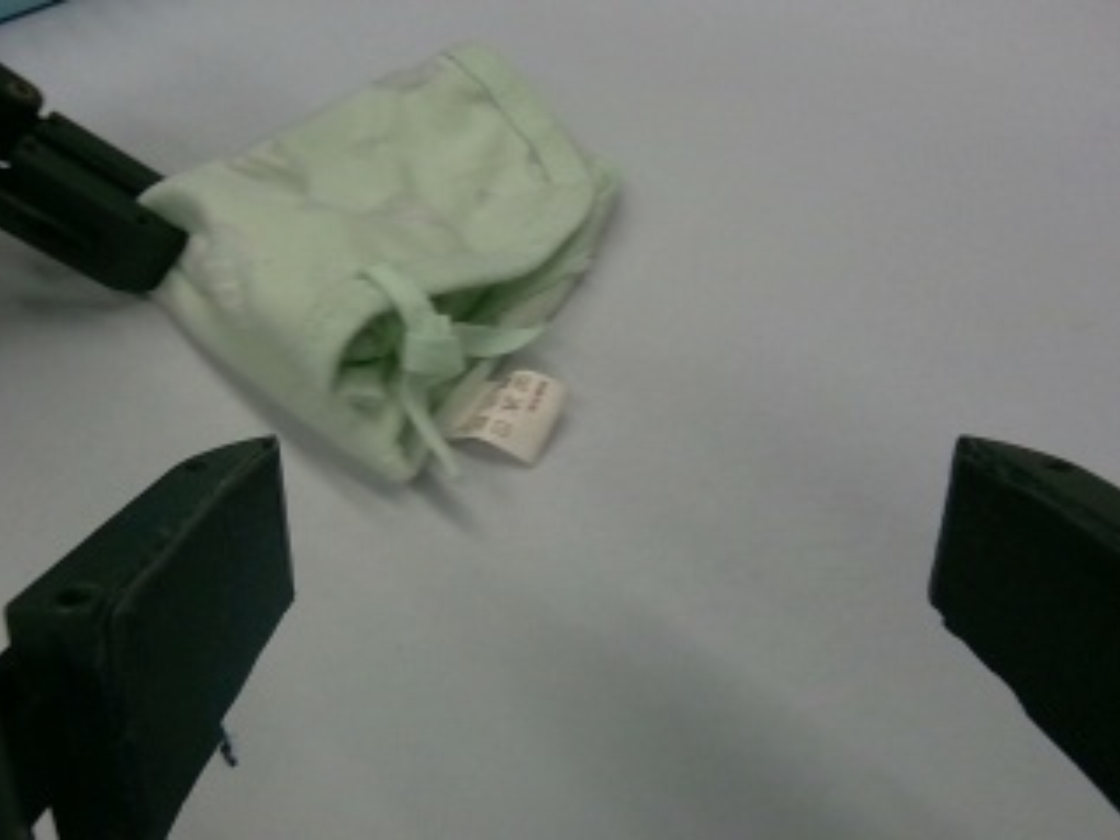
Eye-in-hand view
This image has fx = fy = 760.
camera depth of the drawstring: 15 centimeters
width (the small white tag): 2 centimeters
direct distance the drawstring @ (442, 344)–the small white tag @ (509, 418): 3 centimeters
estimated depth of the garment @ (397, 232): 19 centimeters
